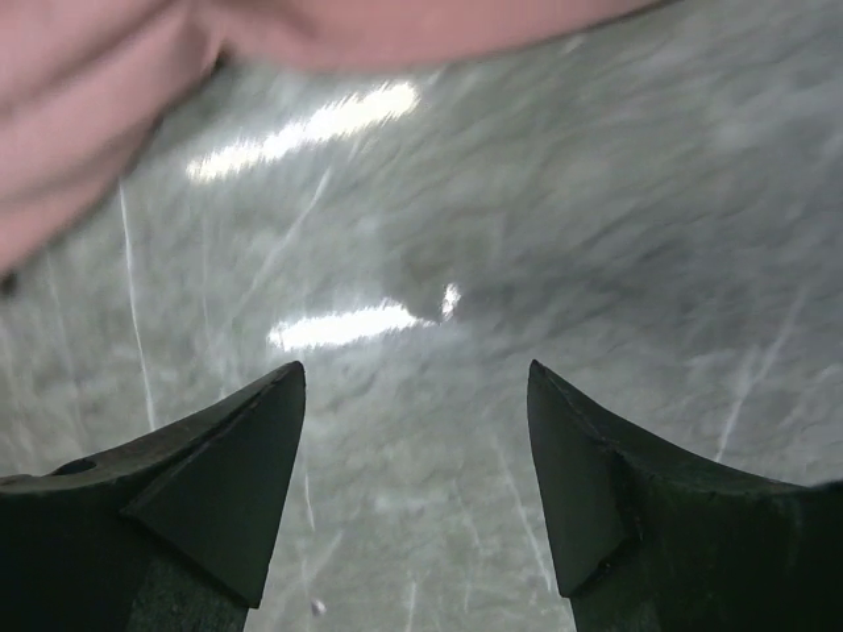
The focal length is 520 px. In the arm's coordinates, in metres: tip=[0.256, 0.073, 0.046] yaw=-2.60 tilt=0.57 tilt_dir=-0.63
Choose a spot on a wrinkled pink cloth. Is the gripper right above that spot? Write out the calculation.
Wrinkled pink cloth: pixel (92, 69)
Spot straight below the gripper: (443, 329)
Gap right in the picture: about -0.122 m
Gap up in the picture: about 0.086 m
Picture right, in the arm's axes = (cos(yaw), sin(yaw)) = (cos(-2.60), sin(-2.60)) = (-0.857, -0.516)
Picture up, in the arm's axes = (-sin(yaw), cos(yaw)) = (0.516, -0.857)
Move = gap right * picture right + gap up * picture up = -0.122 * (-0.857, -0.516) + 0.086 * (0.516, -0.857) = (0.149, -0.011) m
Goal = tip + move = (0.256, 0.073) + (0.149, -0.011) = (0.405, 0.062) m
Length of the move = sqrt(0.149^2 + (-0.011)^2) = 0.149 m
Lined up (within 0.02 m)? 0.149 >= 0.02, so no
